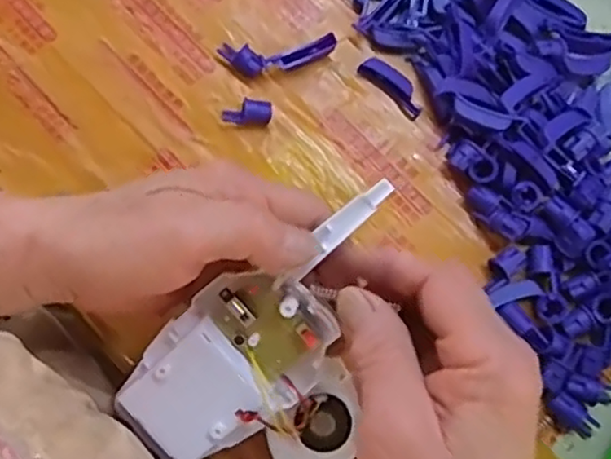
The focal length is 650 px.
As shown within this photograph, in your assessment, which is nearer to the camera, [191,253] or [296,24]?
[191,253]

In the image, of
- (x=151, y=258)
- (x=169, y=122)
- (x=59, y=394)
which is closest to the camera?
(x=151, y=258)

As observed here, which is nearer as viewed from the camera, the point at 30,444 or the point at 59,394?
the point at 30,444

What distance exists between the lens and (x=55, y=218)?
0.255 metres

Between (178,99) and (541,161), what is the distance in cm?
20.1

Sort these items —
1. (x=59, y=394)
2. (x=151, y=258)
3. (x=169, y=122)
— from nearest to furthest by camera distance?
(x=151, y=258)
(x=59, y=394)
(x=169, y=122)

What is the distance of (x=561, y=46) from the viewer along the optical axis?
373mm

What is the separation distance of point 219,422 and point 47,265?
4.11 inches

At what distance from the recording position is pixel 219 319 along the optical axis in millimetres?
300

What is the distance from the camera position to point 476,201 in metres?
0.358

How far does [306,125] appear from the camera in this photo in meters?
0.369

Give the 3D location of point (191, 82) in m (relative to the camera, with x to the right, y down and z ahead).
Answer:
(-0.065, -0.084, 0.365)

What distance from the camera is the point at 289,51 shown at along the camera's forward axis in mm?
364

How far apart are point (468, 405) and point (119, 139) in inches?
9.09

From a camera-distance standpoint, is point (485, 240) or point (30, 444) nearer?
point (30, 444)

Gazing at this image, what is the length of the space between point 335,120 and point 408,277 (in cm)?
13.9

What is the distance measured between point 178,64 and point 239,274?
0.140 m

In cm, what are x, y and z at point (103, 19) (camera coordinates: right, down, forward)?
(-11.6, -12.0, 36.3)

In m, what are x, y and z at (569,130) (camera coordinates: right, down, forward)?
(0.140, -0.053, 0.353)

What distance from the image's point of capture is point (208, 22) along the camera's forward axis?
0.371m

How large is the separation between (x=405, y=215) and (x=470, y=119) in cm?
6.3

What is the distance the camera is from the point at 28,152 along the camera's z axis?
0.349m

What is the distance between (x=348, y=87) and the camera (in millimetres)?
374
